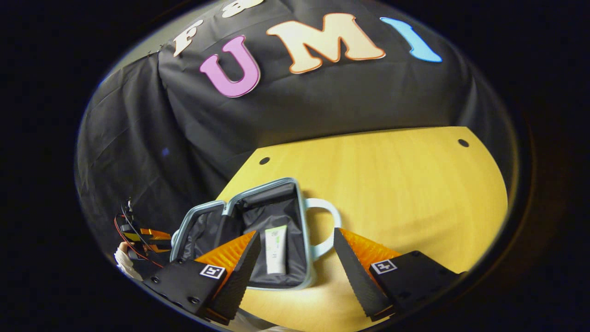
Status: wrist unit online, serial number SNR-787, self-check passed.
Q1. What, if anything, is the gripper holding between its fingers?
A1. The gripper isn't holding anything between its fingers.

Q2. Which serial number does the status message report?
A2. The status message reports serial number SNR-787.

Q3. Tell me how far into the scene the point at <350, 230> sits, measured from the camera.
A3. 0.290 meters

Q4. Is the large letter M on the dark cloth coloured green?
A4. No, it's light orange.

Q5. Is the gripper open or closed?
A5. It's open.

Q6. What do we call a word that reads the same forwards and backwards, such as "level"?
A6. A palindrome

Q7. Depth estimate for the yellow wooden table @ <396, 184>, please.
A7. 0.328 meters

